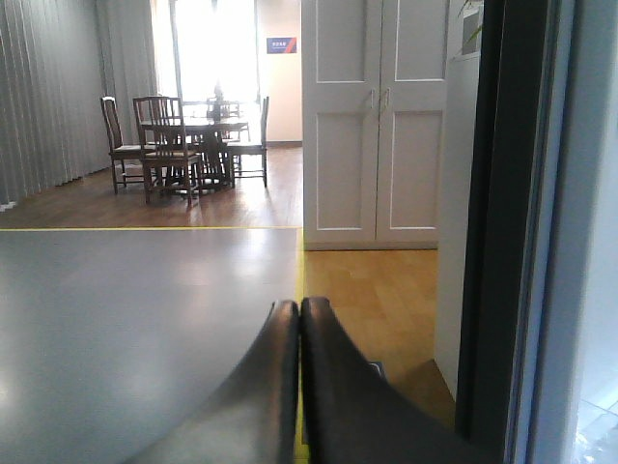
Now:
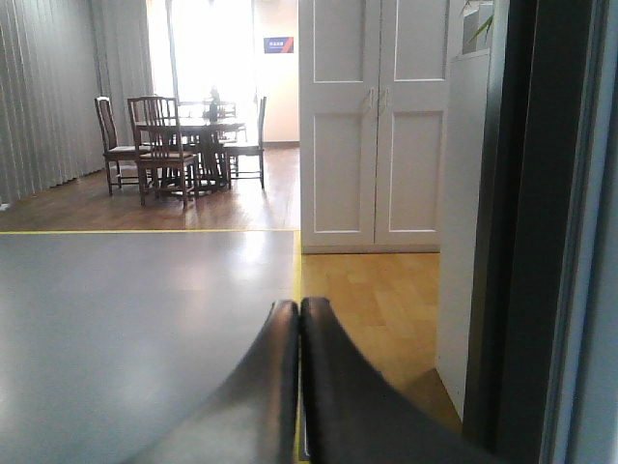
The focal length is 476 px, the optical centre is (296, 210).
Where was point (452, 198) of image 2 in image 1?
[449, 194]
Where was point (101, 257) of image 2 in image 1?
[108, 253]
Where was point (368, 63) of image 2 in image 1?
[369, 63]
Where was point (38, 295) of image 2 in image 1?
[47, 289]
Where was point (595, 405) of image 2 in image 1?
[555, 357]
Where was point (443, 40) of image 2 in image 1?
[443, 41]
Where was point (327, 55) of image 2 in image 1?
[330, 56]
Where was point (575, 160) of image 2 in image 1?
[534, 149]
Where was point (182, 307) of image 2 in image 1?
[187, 301]
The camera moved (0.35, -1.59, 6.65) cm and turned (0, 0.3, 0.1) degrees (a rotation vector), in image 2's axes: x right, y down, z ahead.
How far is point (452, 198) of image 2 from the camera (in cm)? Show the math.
Same point in image 1: (449, 194)
Lens distortion: small
With the camera's turn undone = (449, 194) rotated by (0, -0.3, -0.1) degrees = (446, 194)
Disparity in x = 446 - 452 = -6 px, too small to triangulate
Depth: about 170.4 cm
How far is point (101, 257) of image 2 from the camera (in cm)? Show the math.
Same point in image 1: (108, 253)
Lens distortion: small
With the camera's turn undone = (108, 253) rotated by (0, -0.3, -0.1) degrees = (105, 253)
Disparity in x = 105 - 101 = 4 px, too small to triangulate
Depth: about 326.0 cm
